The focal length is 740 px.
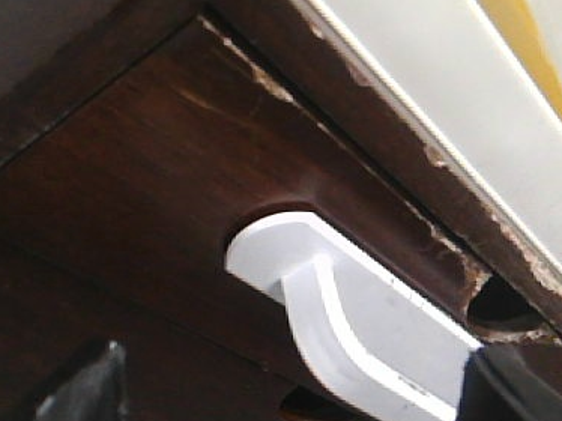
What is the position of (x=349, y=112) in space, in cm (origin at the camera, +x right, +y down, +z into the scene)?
(1.6, -2.3, 17.2)

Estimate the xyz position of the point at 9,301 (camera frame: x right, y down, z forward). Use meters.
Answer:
(-0.072, 0.024, 0.200)

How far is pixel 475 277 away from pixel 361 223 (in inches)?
2.03

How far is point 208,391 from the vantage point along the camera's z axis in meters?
0.252

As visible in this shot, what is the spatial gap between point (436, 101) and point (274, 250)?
0.187 ft

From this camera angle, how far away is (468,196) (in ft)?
0.655

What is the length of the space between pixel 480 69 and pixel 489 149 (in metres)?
0.028

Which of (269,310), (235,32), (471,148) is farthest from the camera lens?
(269,310)

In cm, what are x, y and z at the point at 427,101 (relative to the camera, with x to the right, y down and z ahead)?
(3.7, -2.7, 18.4)

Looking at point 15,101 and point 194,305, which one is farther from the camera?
point 194,305

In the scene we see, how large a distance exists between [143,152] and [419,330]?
0.111 m

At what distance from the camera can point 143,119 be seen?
0.163 meters

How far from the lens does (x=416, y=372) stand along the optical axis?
245 mm

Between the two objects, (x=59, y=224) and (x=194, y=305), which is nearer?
(x=59, y=224)

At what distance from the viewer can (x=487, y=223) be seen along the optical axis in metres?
0.210

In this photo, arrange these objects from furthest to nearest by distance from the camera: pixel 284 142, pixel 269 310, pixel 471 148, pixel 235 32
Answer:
pixel 269 310, pixel 471 148, pixel 284 142, pixel 235 32

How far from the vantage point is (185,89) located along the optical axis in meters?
0.159

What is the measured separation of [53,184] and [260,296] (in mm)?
71

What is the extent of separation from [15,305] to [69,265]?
0.071ft

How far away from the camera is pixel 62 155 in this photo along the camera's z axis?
6.54 inches

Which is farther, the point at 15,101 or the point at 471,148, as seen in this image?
the point at 471,148

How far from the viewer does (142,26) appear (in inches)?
5.80

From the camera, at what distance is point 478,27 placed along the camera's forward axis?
0.561ft
